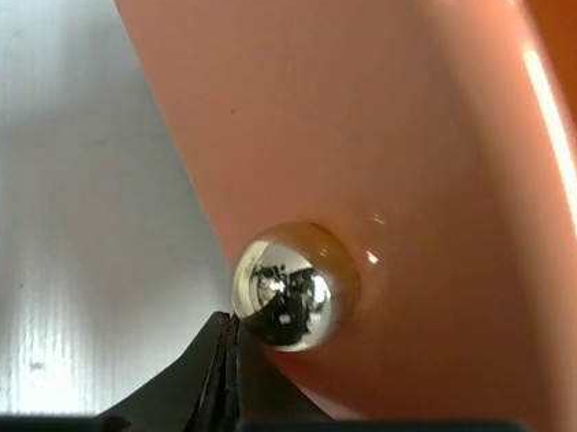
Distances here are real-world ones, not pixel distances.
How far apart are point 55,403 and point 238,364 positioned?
20.3cm

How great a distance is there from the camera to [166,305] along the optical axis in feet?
0.976

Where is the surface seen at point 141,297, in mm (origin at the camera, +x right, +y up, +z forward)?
(-82, -45, 290)

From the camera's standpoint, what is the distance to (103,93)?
287mm

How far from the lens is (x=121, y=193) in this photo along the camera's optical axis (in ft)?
0.946

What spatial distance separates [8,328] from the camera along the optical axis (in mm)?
249

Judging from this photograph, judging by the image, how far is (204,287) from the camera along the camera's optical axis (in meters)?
0.313

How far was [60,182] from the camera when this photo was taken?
0.886ft

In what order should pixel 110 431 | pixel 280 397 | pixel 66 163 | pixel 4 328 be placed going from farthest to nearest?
pixel 66 163, pixel 4 328, pixel 280 397, pixel 110 431

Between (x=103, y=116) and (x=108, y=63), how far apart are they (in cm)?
3.0

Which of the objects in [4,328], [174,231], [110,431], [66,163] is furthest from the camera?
[174,231]

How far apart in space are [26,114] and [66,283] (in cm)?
8.7

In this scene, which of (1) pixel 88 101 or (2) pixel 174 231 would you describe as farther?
(2) pixel 174 231

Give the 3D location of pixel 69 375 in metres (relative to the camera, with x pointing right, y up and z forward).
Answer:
(-0.113, -0.082, 0.263)

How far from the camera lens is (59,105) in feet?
0.897

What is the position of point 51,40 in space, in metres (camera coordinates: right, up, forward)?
(-0.122, 0.090, 0.274)

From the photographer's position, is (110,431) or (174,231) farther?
(174,231)

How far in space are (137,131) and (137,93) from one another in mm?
21

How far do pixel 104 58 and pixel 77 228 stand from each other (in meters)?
0.094

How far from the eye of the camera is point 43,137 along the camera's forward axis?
267mm

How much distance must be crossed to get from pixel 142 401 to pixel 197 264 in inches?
9.15

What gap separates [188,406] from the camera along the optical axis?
3.13 inches
